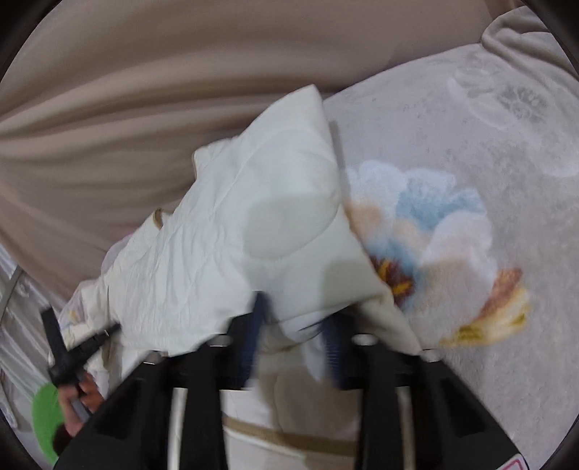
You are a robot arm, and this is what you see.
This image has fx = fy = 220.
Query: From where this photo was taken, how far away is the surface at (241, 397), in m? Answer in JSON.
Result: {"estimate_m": 0.126}
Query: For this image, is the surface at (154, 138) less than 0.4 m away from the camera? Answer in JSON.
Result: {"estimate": true}
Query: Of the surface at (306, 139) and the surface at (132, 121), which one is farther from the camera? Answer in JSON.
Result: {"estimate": "surface at (132, 121)"}
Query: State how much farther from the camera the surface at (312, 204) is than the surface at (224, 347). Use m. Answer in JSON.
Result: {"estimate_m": 0.053}
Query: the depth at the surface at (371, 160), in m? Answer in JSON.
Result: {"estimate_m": 0.165}
